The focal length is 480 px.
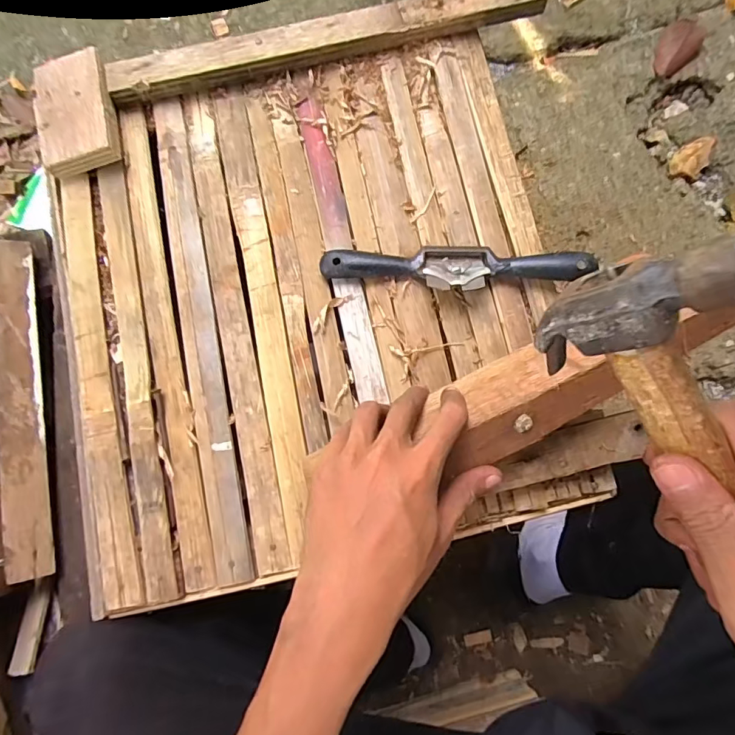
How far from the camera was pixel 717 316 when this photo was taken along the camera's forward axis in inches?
11.95

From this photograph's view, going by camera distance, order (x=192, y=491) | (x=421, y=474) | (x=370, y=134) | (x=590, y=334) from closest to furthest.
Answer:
(x=590, y=334) < (x=421, y=474) < (x=192, y=491) < (x=370, y=134)

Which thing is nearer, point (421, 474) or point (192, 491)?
point (421, 474)

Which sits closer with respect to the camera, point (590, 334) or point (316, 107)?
point (590, 334)

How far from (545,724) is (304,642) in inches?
8.92

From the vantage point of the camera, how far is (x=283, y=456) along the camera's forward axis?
1.167 feet

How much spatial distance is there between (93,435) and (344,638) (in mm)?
239

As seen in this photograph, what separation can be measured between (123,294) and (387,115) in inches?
10.04

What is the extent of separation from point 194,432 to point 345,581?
17.7 cm

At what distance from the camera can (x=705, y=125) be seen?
82.7 cm

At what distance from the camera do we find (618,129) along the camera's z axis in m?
0.822

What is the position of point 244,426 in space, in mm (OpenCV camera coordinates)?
(-91, 44, 359)

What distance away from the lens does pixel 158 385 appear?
36.1 centimetres

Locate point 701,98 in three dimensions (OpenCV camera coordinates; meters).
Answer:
(0.594, -0.478, 0.860)

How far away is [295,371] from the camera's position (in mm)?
366

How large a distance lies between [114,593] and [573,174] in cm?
85.7

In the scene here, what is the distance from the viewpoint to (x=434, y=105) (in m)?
0.399

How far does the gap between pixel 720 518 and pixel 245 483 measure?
0.281 m

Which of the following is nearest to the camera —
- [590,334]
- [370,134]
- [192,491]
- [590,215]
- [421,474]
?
[590,334]

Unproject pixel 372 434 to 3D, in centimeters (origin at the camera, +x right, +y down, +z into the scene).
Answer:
(0.3, 4.0, 28.5)

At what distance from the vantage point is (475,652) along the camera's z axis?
0.690 m

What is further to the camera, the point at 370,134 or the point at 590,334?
the point at 370,134

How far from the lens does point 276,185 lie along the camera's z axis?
0.391 m
